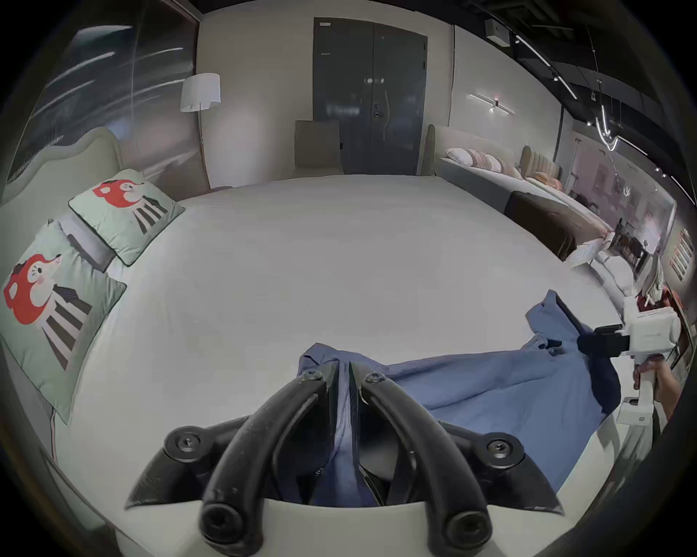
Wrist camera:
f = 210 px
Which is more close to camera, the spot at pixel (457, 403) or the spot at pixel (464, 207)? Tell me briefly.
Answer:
The spot at pixel (457, 403) sits closer.
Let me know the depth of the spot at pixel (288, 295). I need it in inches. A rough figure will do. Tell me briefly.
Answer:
14 inches.
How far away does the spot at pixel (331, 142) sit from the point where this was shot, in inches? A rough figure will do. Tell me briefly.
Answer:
It's roughly 57 inches from the lens.
